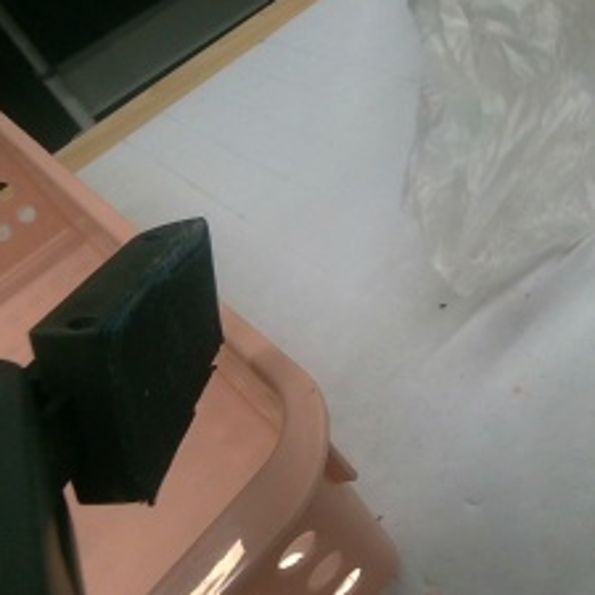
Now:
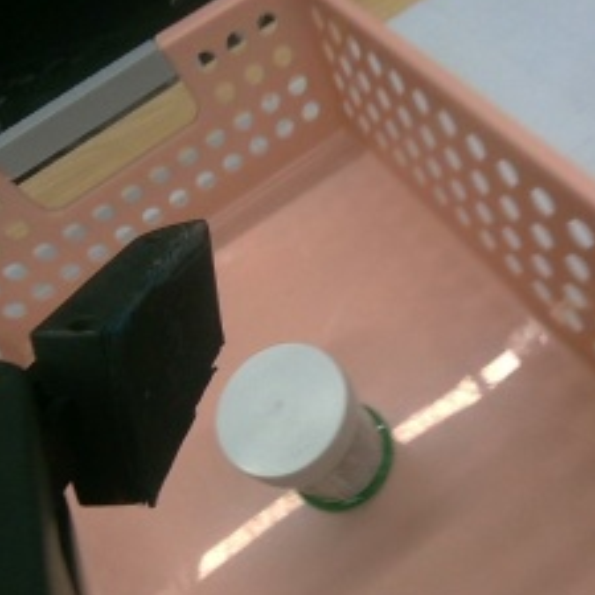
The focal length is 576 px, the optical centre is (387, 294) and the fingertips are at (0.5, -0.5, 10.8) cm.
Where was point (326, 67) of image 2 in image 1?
[26, 172]
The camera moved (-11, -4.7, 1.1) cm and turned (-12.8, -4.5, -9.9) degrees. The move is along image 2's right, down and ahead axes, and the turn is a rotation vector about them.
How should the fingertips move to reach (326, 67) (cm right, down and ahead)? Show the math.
In image 1: (26, 172)
Lens distortion: small
Without the rotation = (26, 172) rotated by (12.8, 4.5, 9.9) degrees = (96, -23)
Parallax in x = 96 − 326 = -230 px
Pixels from centre = 96 − 387 = -291 px
Depth = (focal length × move right − pixels from centre × move ahead) / parallax = (576 × (-11) − (-291) × 1.1) / (-230) = (-6336 − (-320.1)) / (-230) = -6015.9 / (-230) = 26.2 cm
Right of the camera = (x − centre x) × depth / focal length = (326 − 387) × 26.2 / 576 = -2.8 cm
Down from the camera = (y − centre y) × depth / focal length = (67 − 294) × 26.2 / 576 = -10.3 cm
Offset = (right, down, depth) − fingertips = (-2.8, -10.3, 26.2) − (0.5, -0.5, 10.8) = (-3.3, -9.8, 15.4) cm
Would closing now pinch that exact spot? no
